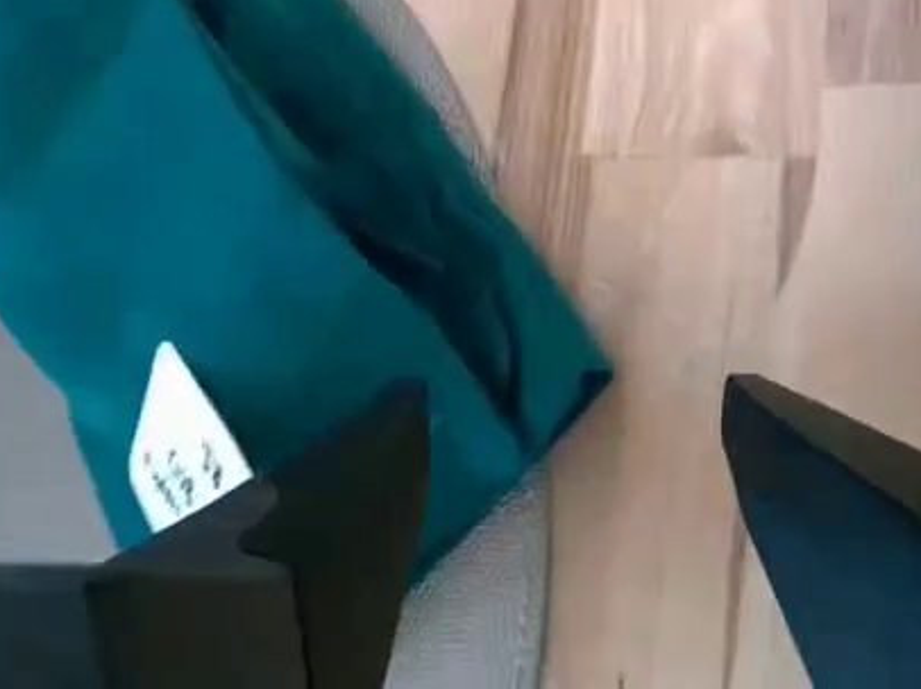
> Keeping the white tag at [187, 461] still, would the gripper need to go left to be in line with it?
yes
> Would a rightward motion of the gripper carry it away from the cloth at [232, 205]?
yes
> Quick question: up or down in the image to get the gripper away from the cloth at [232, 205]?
down
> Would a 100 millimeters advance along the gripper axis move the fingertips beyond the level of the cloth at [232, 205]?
yes
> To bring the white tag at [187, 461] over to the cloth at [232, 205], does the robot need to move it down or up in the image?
up
